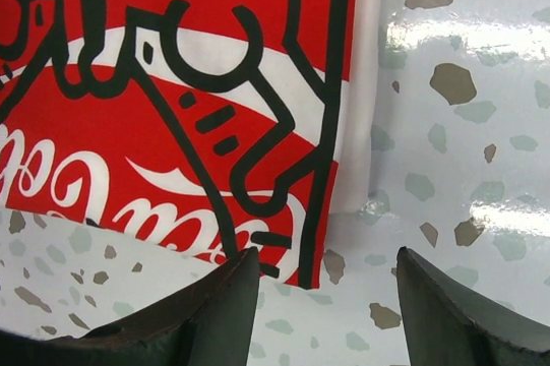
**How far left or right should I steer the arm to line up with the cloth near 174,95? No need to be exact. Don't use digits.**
left seven centimetres

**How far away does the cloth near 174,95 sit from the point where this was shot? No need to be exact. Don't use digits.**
eighteen centimetres

